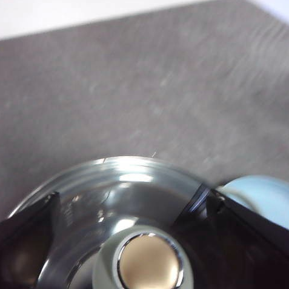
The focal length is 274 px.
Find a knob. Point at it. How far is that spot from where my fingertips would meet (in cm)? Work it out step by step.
Where the fingertips would meet: pixel (133, 199), depth ~ 13.3 cm
Knob: pixel (148, 265), depth ~ 17.0 cm
Ahead = object depth - fingertip depth = 17.0 - 13.3 = 3.7 cm
Right of the fingertips ~ 0.9 cm
Down from the fingertips ~ 4.8 cm
Distance = sqrt(ahead**2 + right**2 + down**2) = sqrt(3.7**2 + 0.9**2 + 4.8**2) = 6.1 cm
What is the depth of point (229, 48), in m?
0.700
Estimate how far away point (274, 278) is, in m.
0.082
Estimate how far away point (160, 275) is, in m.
0.167
